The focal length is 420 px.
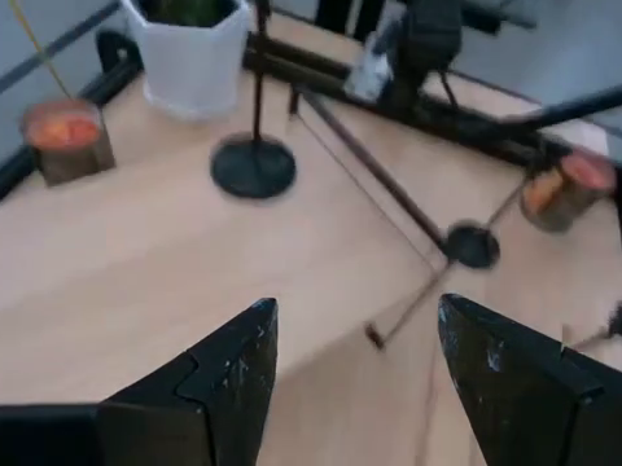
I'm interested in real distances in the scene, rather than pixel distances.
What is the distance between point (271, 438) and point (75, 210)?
243mm

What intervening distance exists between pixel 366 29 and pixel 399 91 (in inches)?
14.67

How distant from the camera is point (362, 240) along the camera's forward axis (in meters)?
0.318

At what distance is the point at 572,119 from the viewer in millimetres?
556

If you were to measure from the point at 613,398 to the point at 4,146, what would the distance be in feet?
6.214

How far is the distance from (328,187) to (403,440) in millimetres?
240

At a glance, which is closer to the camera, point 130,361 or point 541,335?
point 541,335

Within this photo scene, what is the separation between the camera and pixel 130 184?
314mm

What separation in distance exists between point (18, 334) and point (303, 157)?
0.235 metres

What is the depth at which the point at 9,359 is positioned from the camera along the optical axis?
232mm

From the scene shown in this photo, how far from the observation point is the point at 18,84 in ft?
5.652

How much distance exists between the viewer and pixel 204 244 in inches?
11.59

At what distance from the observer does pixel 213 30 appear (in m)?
0.461

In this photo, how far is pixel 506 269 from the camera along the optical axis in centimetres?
51.2

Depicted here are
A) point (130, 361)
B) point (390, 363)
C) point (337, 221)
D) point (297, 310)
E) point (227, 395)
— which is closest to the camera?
point (227, 395)

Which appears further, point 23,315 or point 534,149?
point 534,149

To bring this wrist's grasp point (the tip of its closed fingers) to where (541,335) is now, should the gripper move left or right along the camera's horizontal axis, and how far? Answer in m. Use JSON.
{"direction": "right", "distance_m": 0.032}

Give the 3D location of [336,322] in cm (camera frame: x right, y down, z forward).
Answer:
(1.7, 5.9, 27.5)

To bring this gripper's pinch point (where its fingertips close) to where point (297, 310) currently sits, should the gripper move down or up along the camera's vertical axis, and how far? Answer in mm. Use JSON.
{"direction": "down", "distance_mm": 31}

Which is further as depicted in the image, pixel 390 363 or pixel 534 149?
pixel 534 149

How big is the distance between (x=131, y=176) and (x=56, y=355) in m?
0.139

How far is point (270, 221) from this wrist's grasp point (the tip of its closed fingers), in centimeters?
21.1

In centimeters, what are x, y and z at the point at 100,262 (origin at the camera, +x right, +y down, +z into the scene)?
(-13.7, 1.9, 27.4)

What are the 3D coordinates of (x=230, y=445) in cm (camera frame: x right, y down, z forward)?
(-1.3, 3.5, 6.8)

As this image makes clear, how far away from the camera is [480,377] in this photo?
0.276 ft

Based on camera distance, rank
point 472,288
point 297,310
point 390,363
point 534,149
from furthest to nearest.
point 534,149
point 472,288
point 390,363
point 297,310

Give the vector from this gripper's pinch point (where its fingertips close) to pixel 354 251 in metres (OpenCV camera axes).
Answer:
(0.021, -0.006, 0.201)
